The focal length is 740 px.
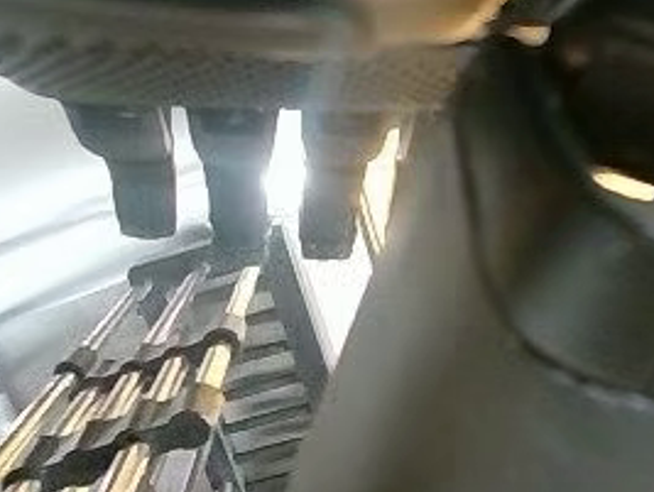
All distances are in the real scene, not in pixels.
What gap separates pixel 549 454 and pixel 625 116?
26mm

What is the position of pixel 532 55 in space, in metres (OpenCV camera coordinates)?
(0.015, -0.013, 0.055)

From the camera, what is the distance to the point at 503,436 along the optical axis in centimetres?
5.2

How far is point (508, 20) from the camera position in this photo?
6.1 centimetres

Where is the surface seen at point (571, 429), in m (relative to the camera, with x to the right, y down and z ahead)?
(0.017, 0.013, 0.050)

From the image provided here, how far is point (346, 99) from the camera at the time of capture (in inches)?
3.54

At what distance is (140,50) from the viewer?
0.226ft

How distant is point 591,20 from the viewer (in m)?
0.056

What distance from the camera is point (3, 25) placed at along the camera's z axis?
2.49 inches

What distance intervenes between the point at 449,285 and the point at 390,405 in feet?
0.039

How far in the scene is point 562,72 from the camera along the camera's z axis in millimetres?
57

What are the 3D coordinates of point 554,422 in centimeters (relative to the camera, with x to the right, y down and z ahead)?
(1.6, 1.2, 5.1)

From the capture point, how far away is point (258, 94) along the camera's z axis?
8.7 centimetres

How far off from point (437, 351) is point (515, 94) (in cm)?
1.9

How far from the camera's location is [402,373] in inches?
2.24

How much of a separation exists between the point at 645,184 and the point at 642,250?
0.57 inches
